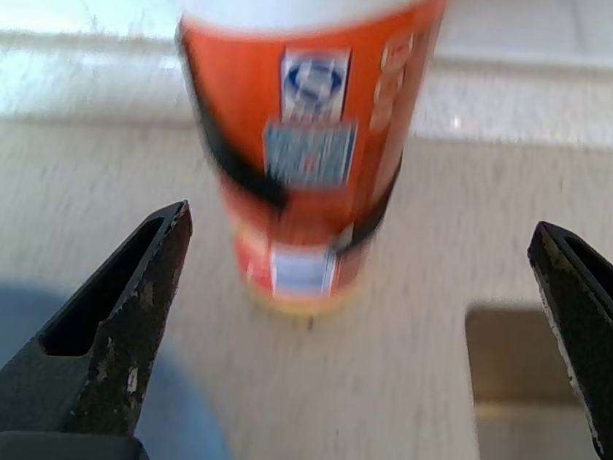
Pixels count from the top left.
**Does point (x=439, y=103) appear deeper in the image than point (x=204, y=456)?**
Yep.

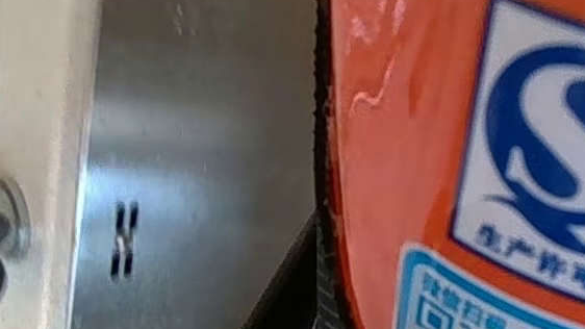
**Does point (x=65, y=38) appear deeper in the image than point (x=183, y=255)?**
Nope.

